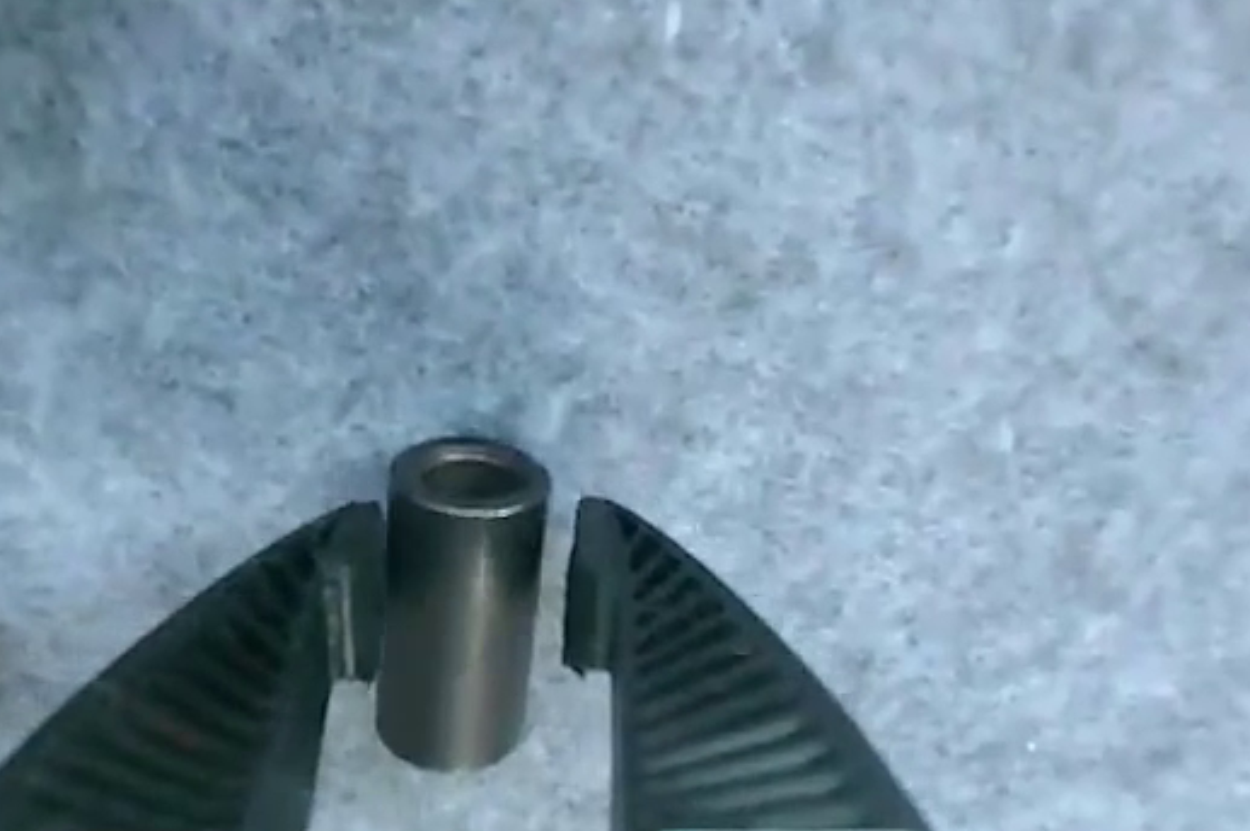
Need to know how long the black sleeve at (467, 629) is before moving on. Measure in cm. around 3cm
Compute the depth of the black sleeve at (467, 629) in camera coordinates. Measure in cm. around 11cm
